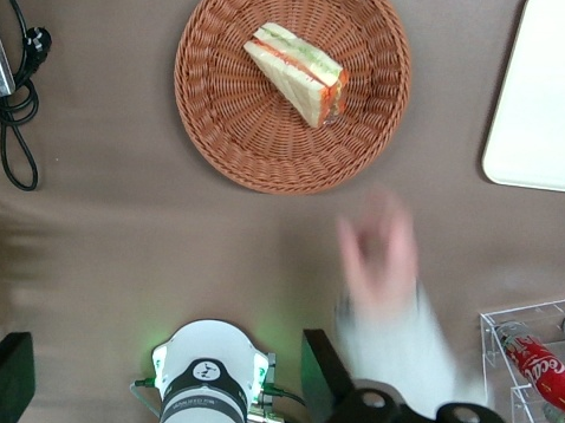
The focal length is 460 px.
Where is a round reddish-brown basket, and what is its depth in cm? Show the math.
Position in the image: (222, 132)
Endpoints: (174, 74), (409, 74)
Span in pixels = 409 − 174 = 235 px
Real span ≈ 29.2 cm
Depth = focal length × real span ÷ span in pixels = 460 × 29.2 ÷ 235 = 57.2 cm
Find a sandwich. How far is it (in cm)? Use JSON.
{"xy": [299, 75], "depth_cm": 52.3}
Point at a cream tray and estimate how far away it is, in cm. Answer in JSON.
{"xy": [553, 97], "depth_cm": 61.2}
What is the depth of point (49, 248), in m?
0.72
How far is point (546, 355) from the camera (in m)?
0.61
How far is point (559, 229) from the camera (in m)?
0.66
